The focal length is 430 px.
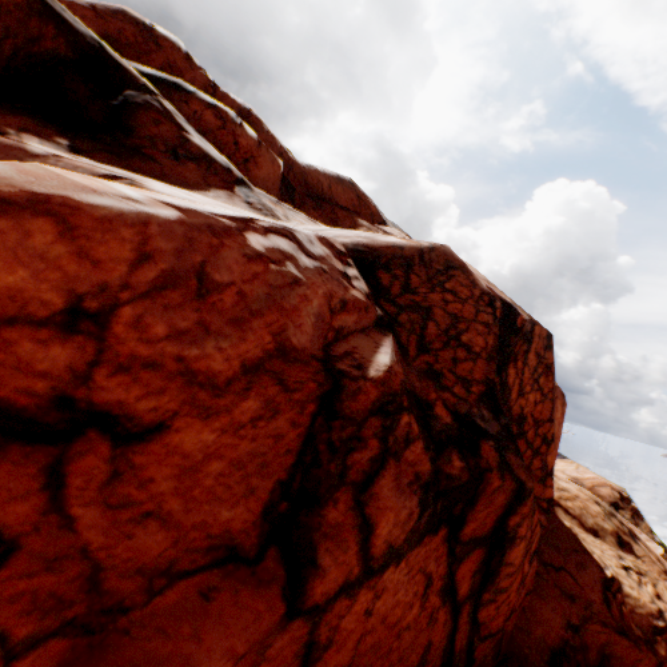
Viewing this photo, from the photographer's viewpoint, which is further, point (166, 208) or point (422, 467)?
point (422, 467)

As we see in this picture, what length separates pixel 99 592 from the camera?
4479mm

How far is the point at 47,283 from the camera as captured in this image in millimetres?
3777

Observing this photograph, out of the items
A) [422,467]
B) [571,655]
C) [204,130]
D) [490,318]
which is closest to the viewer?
[422,467]

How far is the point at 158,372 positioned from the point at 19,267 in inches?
57.5

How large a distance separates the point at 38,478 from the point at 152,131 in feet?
34.2

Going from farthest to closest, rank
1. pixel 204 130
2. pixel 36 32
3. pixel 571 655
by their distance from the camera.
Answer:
pixel 204 130 > pixel 36 32 > pixel 571 655

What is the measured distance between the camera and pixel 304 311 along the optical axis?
589cm

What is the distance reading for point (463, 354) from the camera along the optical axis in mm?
7929

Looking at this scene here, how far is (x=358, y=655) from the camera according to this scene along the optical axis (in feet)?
18.6

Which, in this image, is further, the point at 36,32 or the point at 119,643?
the point at 36,32

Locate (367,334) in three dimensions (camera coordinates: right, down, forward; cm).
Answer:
(58, 0, 696)

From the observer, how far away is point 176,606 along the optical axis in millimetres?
4689

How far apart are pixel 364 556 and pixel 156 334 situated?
12.4 ft

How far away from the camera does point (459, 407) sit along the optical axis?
7.24 meters

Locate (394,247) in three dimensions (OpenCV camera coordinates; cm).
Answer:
(133, -187, 903)

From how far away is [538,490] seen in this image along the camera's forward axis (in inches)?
425

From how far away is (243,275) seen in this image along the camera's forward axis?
5030 millimetres

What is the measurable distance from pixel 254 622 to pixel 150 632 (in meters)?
1.02

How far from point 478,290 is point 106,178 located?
25.5 feet

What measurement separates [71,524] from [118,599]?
2.98 ft

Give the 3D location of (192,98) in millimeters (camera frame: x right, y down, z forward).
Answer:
(-5028, -8550, 15554)

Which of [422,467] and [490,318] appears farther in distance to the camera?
[490,318]
